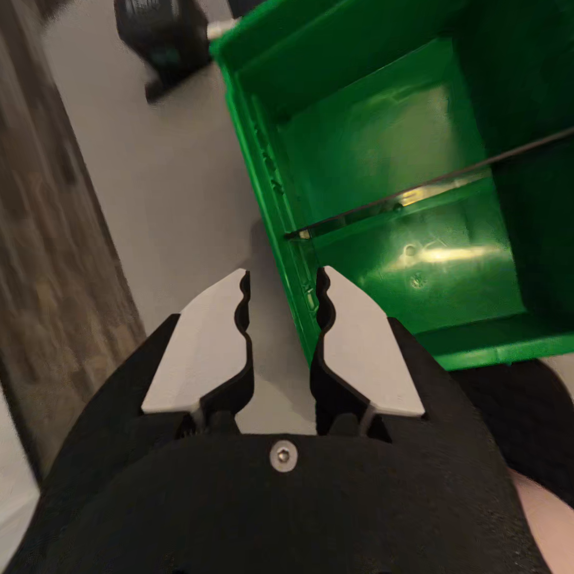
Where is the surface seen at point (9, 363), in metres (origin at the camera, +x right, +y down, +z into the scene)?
(-1.948, 0.533, 1.688)

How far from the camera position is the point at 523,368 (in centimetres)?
21.6

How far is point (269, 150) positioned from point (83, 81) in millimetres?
326

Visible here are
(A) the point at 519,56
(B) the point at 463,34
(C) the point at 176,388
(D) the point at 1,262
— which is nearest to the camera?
(C) the point at 176,388

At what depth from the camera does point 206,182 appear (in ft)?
0.981

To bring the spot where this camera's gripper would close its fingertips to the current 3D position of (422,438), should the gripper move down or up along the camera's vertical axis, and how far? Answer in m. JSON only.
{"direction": "down", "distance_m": 0.044}

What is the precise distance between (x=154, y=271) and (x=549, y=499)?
47.0 cm

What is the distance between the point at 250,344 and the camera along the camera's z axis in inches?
3.19

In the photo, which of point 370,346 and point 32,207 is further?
point 32,207

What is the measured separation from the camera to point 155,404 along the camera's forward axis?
62 millimetres

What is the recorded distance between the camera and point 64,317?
147.0cm

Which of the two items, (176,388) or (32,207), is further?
(32,207)

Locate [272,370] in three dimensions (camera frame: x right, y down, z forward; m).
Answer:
(-0.019, 0.106, 0.305)

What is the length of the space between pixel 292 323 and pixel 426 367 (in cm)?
22.1

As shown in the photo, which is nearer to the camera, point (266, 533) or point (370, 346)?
point (266, 533)

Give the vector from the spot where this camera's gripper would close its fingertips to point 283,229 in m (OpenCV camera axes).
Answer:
(-0.002, -0.039, 0.055)

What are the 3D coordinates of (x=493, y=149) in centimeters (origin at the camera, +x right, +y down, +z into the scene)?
(18.3, -12.2, 21.3)

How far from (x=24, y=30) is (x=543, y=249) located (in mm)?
2367

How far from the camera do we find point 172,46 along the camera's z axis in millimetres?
250

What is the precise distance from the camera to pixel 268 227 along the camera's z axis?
0.178 meters

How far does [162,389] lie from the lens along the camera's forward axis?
6.6 cm

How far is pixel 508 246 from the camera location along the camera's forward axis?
22.2cm

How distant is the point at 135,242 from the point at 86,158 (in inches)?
5.58

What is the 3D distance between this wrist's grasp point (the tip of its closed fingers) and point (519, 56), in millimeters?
228

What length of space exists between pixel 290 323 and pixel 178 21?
1.050 ft

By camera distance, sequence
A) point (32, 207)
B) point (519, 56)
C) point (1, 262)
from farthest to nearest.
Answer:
point (1, 262) → point (32, 207) → point (519, 56)

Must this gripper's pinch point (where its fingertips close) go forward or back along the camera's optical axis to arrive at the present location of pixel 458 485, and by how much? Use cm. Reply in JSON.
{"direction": "back", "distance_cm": 9.5}
